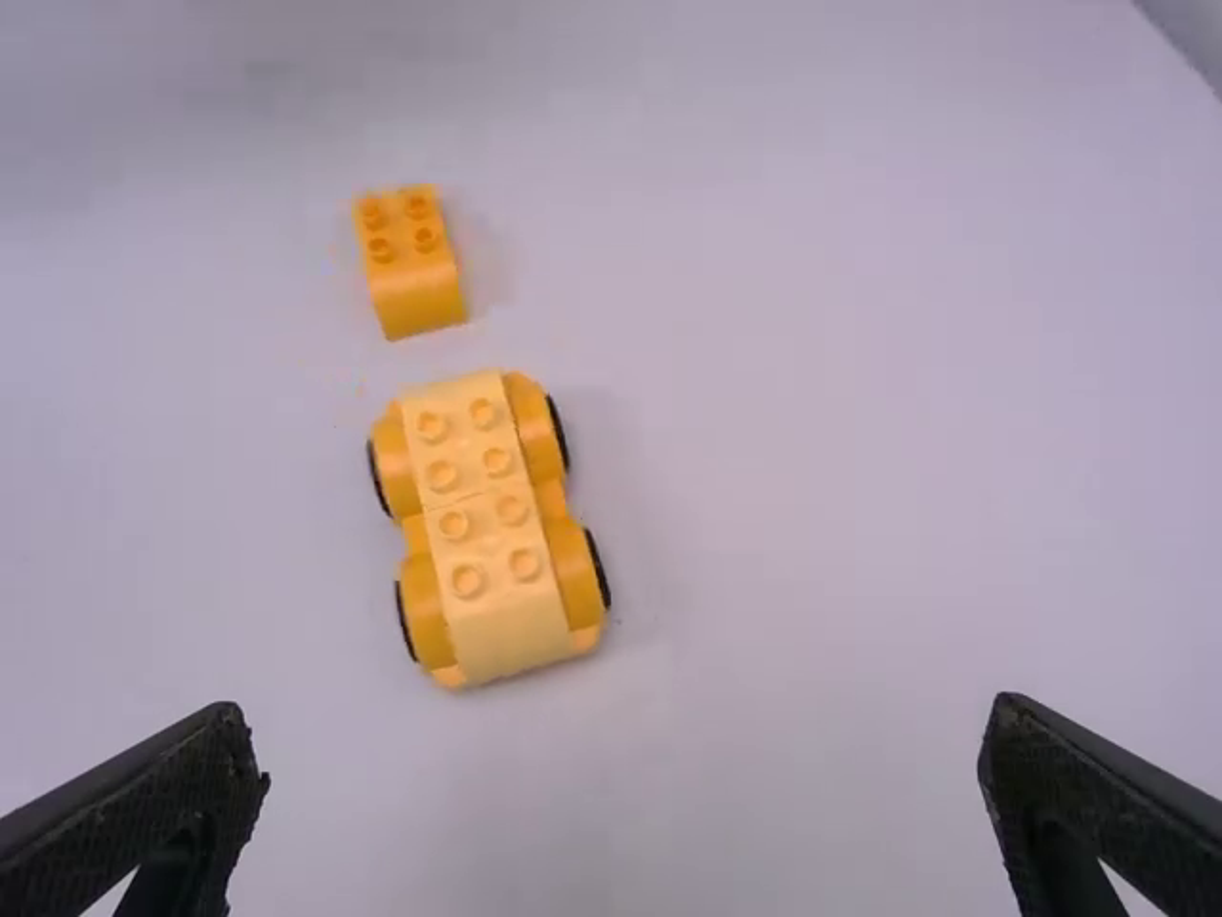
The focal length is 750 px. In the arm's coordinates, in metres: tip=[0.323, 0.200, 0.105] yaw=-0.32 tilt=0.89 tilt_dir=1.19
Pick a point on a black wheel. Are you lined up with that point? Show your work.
Black wheel: pixel (604, 591)
Spot straight below the gripper: (591, 781)
Error right in the picture ≈ 0.003 m
Error up in the picture ≈ 0.051 m
Picture right, in the arm's axes = (cos(yaw), sin(yaw)) = (cos(-0.32), sin(-0.32)) = (0.949, -0.315)
Picture up, in the arm's axes = (-sin(yaw), cos(yaw)) = (0.315, 0.949)
Move = error right × picture right + error up × picture up = 0.003 × (0.949, -0.315) + 0.051 × (0.315, 0.949) = (0.019, 0.047) m
Target = tip + move = (0.323, 0.200) + (0.019, 0.047) = (0.342, 0.247) m
Length of the move = √(0.019² + 0.047²) = 0.051 m
Lined up (within 0.02 m)? 0.051 ≥ 0.02, so no
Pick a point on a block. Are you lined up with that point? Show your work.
Block: pixel (401, 228)
Spot straight below the gripper: (591, 781)
Error right in the picture ≈ -0.069 m
Error up in the picture ≈ 0.184 m
Picture right, in the arm's axes = (cos(yaw), sin(yaw)) = (cos(-0.32), sin(-0.32)) = (0.949, -0.315)
Picture up, in the arm's axes = (-sin(yaw), cos(yaw)) = (0.315, 0.949)
Move = error right × picture right + error up × picture up = -0.069 × (0.949, -0.315) + 0.184 × (0.315, 0.949) = (-0.008, 0.196) m
Target = tip + move = (0.323, 0.200) + (-0.008, 0.196) = (0.315, 0.396) m
Length of the move = √((-0.008)² + 0.196²) = 0.196 m
Lined up (within 0.02 m)? 0.196 ≥ 0.02, so no
